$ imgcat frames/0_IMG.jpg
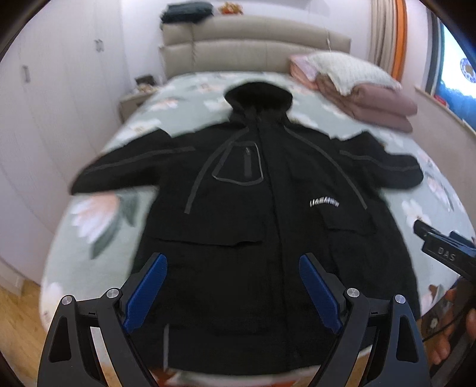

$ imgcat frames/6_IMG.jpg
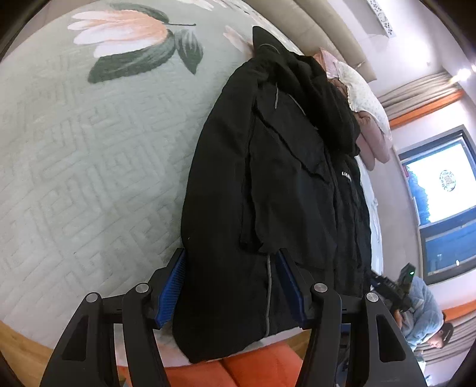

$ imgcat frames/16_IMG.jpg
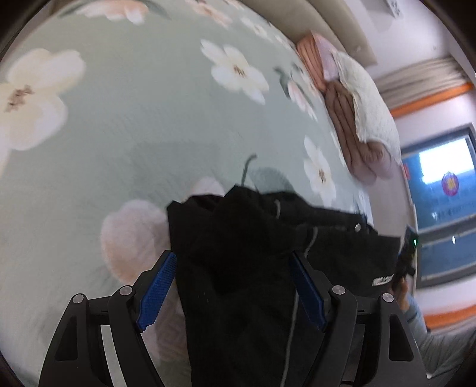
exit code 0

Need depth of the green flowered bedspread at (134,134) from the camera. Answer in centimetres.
About 16.4cm

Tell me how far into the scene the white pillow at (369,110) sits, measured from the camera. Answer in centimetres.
About 64.6cm

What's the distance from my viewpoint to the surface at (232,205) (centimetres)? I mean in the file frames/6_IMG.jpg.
About 13.3cm

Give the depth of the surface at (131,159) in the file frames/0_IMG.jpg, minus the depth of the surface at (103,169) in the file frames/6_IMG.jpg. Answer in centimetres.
34.6cm

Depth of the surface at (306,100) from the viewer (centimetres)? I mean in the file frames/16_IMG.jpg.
About 59.9cm

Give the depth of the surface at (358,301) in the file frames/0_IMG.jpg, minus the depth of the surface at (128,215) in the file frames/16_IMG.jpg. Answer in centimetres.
-8.8cm

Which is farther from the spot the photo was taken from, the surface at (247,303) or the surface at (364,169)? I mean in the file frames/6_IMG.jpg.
The surface at (364,169)

